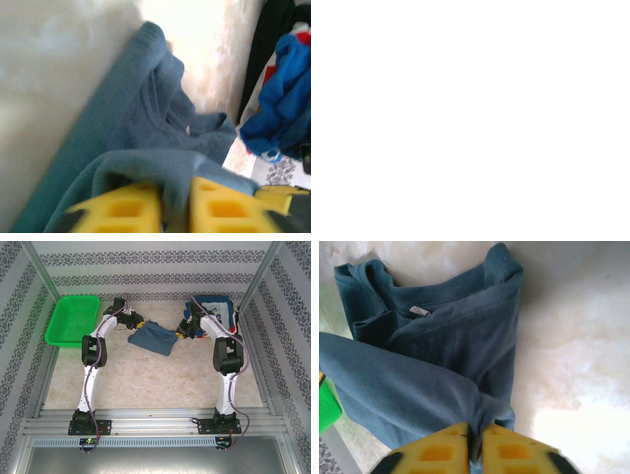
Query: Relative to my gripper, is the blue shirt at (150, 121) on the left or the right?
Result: left
